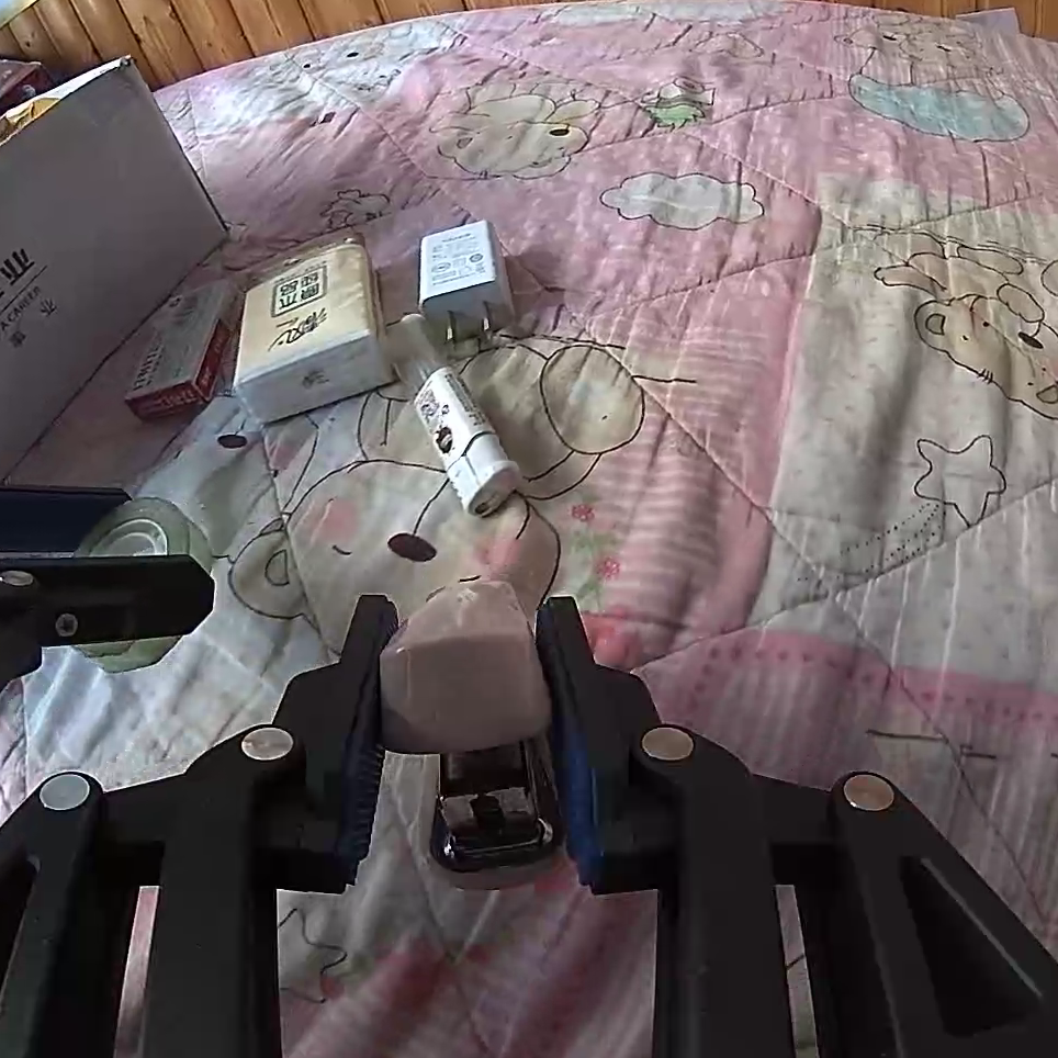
With the gripper opened to 5.7 centimeters, will the charger at column 466, row 293 fit between the fingers?
Answer: yes
depth from camera for the pink quilt at column 943, row 476
A rough figure will do. Tell me briefly.
Answer: Close to 15 centimeters.
Estimate the camera's range to the charger at column 466, row 293. A rough figure will do. Tell me briefly.
Answer: Close to 23 centimeters.
